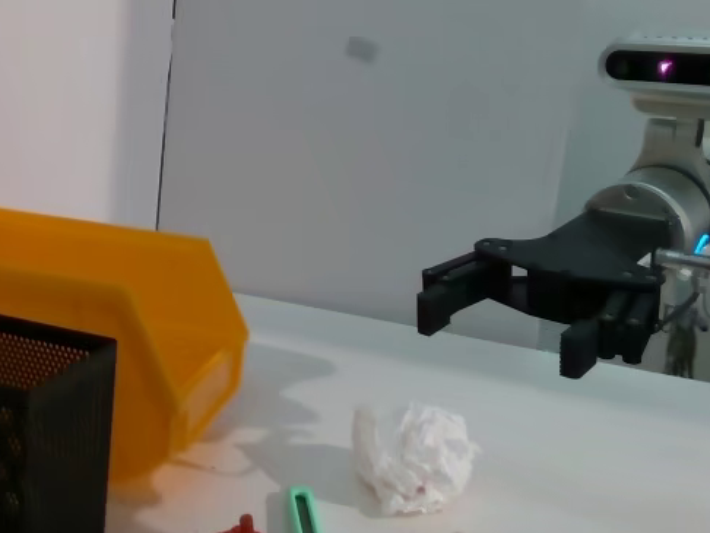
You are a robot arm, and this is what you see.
Q1. How far should the jaws open to grab the paper ball at (415, 454), in millimeters? Leave out the unit.
A1. 71

Q2. distance from camera to the paper ball at (415, 454), in millimeters? Leave out the unit.
A2. 511

